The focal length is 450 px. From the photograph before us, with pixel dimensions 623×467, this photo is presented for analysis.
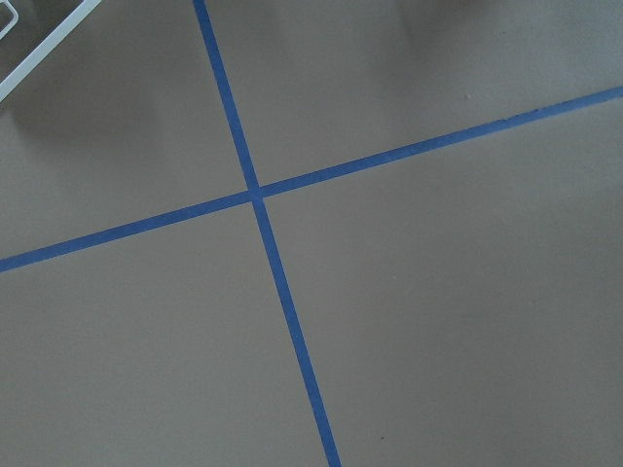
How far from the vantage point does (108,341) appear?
0.376 metres

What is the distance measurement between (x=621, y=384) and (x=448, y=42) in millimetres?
345

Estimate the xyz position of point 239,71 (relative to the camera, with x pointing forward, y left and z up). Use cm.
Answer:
(39.6, 6.3, 14.4)

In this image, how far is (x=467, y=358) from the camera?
1.292 feet

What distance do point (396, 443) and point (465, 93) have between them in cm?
31.3

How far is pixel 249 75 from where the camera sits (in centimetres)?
39.6

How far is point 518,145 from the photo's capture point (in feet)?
1.337

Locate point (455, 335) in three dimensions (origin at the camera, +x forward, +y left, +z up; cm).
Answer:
(39.4, -12.4, -8.6)

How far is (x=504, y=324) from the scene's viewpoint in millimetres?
397

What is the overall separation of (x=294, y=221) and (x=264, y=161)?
0.189ft

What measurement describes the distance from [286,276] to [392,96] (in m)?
0.185

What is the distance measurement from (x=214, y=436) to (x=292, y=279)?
0.146 meters

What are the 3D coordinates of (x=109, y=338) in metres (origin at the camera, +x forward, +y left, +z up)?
(0.377, 0.168, -0.085)

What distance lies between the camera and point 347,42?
403 mm

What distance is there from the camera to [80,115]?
0.384 meters

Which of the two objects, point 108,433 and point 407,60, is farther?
point 407,60

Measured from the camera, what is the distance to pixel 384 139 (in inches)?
15.76

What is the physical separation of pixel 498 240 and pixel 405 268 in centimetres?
8.7

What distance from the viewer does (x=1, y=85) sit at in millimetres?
380
